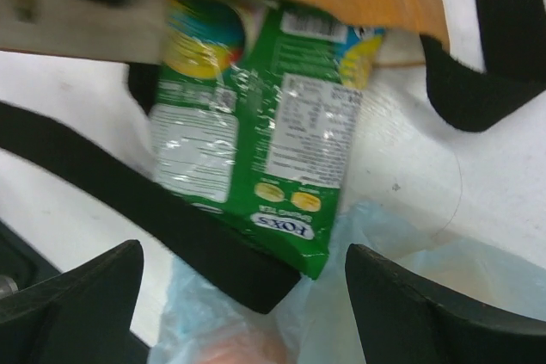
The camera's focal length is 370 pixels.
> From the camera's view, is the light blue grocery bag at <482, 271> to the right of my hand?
yep
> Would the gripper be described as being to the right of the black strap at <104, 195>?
yep
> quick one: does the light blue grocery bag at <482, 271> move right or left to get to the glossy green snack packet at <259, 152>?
left
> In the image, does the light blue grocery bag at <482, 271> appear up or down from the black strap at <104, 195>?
down
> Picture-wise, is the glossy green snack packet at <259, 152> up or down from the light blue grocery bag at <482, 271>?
up
